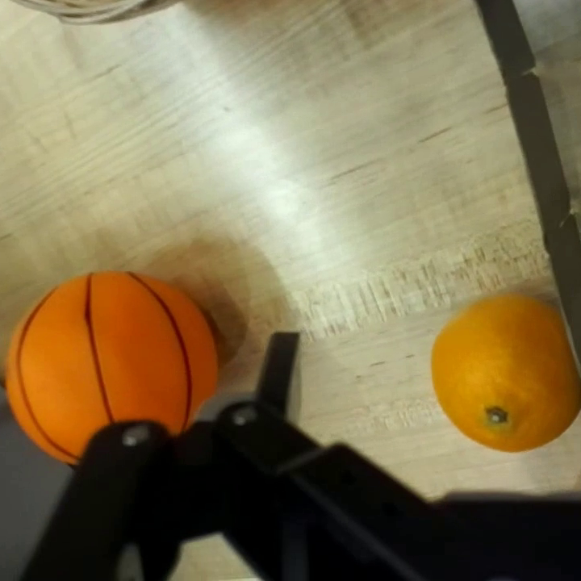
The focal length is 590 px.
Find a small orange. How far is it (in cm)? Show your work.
Position in the image: (506, 380)
Edges: (481, 300), (527, 449)
Size in the image = sqrt((527 - 481)^2 + (449 - 300)^2) = 156 px
Physical size: about 5.3 cm
Distance = focal length * physical size / size in the image = 590 * 5.3 / 156 = 20.0 cm
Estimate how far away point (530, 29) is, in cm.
20.3
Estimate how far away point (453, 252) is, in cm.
24.2
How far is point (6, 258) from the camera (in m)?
0.34
